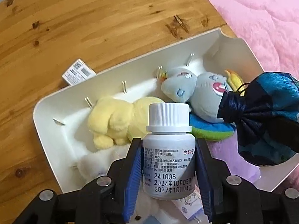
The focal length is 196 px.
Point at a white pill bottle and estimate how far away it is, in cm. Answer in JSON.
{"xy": [170, 152], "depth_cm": 10.1}
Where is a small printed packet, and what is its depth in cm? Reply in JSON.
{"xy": [188, 206], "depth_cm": 23.3}
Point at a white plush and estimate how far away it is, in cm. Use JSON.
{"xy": [141, 218], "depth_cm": 19.3}
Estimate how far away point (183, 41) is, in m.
0.25
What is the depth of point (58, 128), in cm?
24.8
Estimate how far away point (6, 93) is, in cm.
26.5
